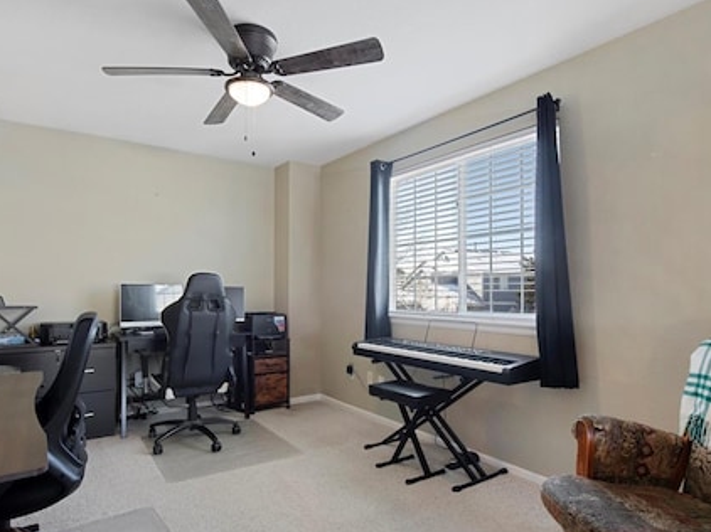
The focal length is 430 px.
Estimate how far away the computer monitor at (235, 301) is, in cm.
429.3
